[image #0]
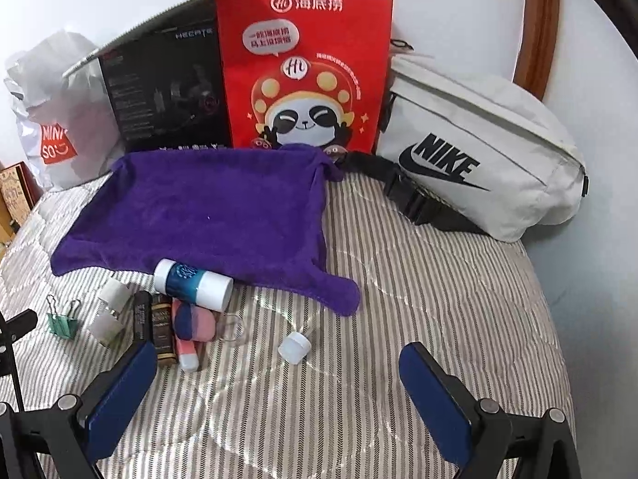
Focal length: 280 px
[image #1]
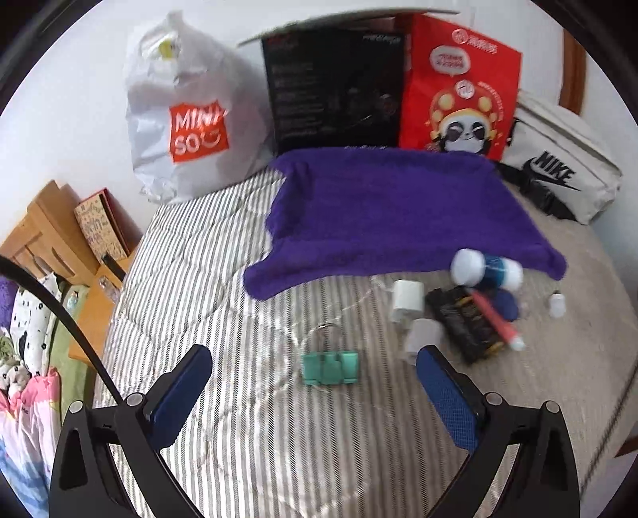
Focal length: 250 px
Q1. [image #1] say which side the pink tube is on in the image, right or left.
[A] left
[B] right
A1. [B]

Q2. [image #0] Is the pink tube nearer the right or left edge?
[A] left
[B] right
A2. [A]

